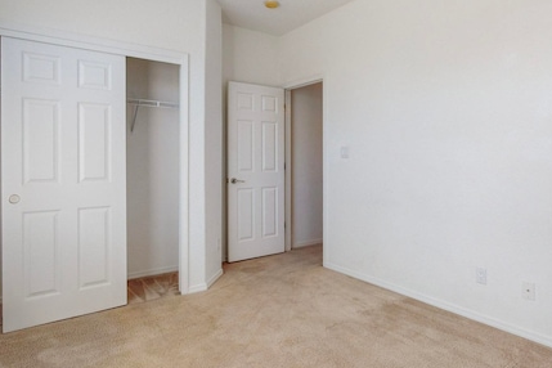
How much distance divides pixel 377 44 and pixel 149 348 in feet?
9.88

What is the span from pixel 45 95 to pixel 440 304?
3.37 m

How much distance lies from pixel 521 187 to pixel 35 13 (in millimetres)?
3555

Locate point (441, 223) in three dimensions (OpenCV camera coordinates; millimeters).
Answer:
(1332, 310, 2881)

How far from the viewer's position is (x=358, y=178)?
11.8 ft

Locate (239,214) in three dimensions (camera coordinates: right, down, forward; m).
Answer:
(-0.40, 0.34, 4.32)

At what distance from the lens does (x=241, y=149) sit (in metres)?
4.27

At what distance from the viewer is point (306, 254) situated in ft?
15.1

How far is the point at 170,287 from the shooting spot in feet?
11.7

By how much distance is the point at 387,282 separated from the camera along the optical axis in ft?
11.0

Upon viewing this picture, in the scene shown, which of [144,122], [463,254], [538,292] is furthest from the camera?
[144,122]

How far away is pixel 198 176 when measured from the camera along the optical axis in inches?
133

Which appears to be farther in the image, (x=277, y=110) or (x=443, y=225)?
(x=277, y=110)

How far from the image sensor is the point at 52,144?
9.14 feet

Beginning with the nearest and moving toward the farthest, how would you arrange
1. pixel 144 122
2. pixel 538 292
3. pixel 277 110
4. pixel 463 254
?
1. pixel 538 292
2. pixel 463 254
3. pixel 144 122
4. pixel 277 110

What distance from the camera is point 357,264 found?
3.68 metres

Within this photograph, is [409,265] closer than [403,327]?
No

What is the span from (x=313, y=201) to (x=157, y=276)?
7.14 feet

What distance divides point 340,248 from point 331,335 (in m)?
1.40

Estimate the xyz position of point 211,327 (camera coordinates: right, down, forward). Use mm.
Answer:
(-440, 1001, 2713)

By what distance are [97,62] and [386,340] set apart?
9.54ft

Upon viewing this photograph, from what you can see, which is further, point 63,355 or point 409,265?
point 409,265

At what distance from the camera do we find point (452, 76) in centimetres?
271
